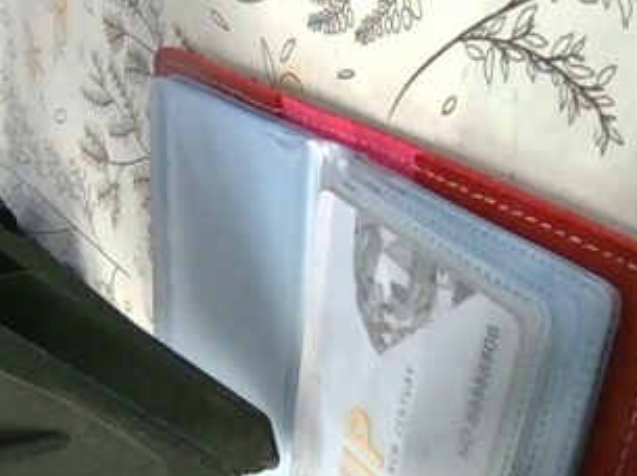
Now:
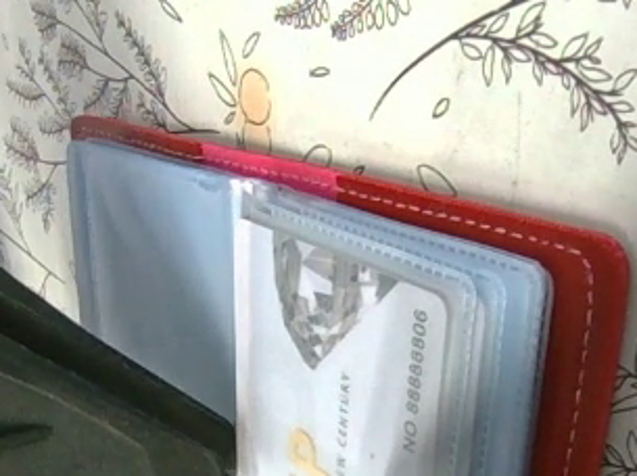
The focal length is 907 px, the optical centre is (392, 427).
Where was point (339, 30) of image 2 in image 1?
[362, 35]
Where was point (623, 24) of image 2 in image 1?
[603, 23]
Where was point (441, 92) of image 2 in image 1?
[449, 91]
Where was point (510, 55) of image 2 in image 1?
[507, 54]
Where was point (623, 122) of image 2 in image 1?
[605, 115]
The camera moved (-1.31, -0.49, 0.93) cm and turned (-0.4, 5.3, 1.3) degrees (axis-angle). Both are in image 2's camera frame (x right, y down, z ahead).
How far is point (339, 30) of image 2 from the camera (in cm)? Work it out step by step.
Same point in image 1: (362, 35)
Lens distortion: small
Corrected for the turn = (362, 35) rotated by (0.4, -5.3, -1.3) degrees = (268, 26)
Disparity in x = 268 − 339 = -71 px
Pixels from centre = 268 − 392 = -124 px
Depth = (focal length × move right − pixels from centre × move ahead) / disparity = (907 × (-1.31) − (-124) × 0.93) / (-71) = (-1188.17 − (-115.32)) / (-71) = -1072.85 / (-71) = 15.1 cm
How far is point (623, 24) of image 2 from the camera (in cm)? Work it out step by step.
Same point in image 1: (603, 23)
Lens distortion: small
Corrected for the turn = (603, 23) rotated by (0.4, -5.3, -1.3) degrees = (508, 18)
Disparity in x = 508 − 623 = -115 px
Pixels from centre = 508 − 392 = 116 px
Depth = (focal length × move right − pixels from centre × move ahead) / disparity = (907 × (-1.31) − 116 × 0.93) / (-115) = (-1188.17 − 107.88) / (-115) = -1296.05 / (-115) = 11.3 cm
